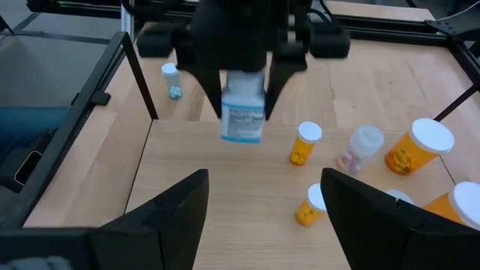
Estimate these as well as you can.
**Roughly where is the white bottle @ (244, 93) relative to the camera, in mm? Use x right, y down, z forward for the axes and give x, y, z.**
(3, -44, 244)

